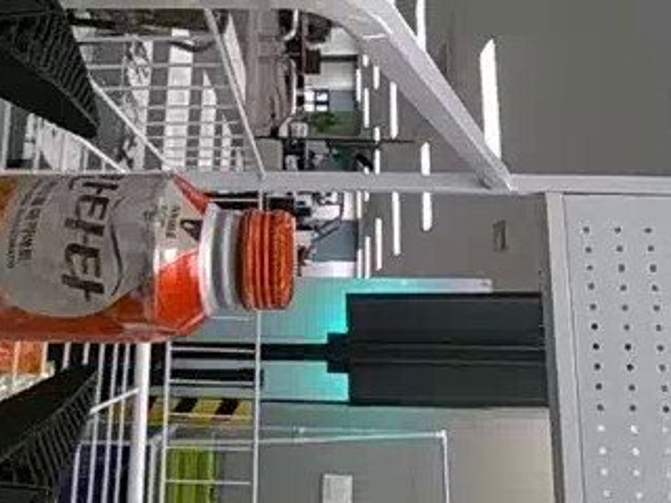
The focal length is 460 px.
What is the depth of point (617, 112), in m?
2.484
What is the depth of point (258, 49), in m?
7.614
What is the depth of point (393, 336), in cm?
132.1
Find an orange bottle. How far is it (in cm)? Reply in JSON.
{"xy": [70, 258], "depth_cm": 14.4}
